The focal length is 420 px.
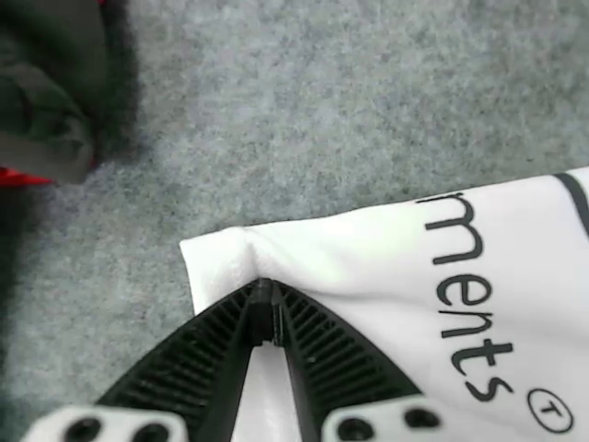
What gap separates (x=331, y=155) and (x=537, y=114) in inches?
2.26

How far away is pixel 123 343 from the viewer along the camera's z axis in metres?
0.13

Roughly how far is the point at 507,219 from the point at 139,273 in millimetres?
106

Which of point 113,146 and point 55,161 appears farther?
point 113,146

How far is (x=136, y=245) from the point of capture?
127 millimetres

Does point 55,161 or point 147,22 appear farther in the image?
point 147,22

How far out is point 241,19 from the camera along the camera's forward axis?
12.3 centimetres

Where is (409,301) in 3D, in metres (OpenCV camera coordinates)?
(0.034, 0.023, 0.114)

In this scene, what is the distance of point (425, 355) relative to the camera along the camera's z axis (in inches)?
4.41

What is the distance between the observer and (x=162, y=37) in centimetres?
12.6

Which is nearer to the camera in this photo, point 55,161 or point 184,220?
point 55,161

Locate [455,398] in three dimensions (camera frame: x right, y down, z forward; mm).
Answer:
(45, 48, 111)

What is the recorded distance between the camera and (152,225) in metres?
0.13

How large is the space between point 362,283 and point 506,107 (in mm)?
63

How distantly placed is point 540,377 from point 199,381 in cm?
8.8

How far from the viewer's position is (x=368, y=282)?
0.12 meters

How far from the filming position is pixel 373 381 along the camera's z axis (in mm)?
81
